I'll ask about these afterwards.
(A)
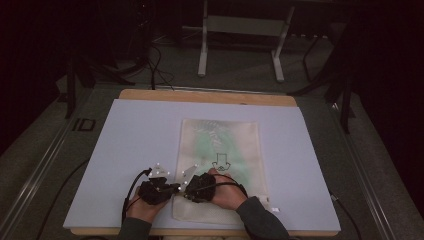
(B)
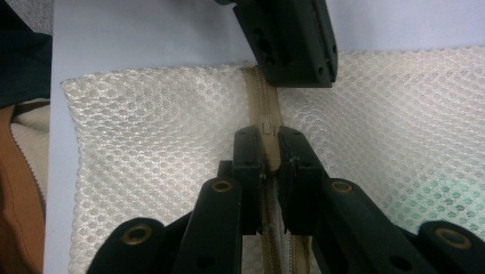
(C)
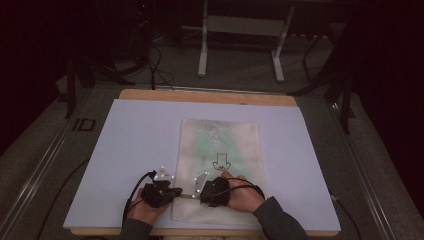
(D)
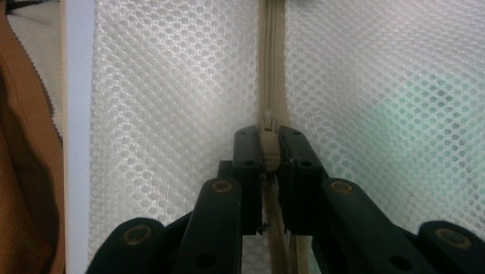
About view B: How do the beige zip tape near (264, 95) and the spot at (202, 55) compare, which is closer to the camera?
the beige zip tape near (264, 95)

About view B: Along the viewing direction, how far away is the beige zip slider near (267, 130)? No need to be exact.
0.09 m

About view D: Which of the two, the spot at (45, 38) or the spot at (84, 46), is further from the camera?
the spot at (45, 38)

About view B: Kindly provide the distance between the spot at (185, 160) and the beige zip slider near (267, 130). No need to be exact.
0.04 m

